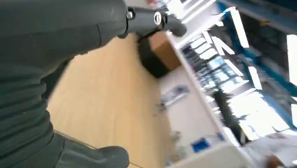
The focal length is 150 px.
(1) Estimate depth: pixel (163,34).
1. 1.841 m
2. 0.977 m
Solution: 2.
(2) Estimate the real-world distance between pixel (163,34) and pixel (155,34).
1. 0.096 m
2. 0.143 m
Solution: 1.
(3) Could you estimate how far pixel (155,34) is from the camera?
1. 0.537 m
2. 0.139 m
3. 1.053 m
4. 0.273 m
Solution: 3.
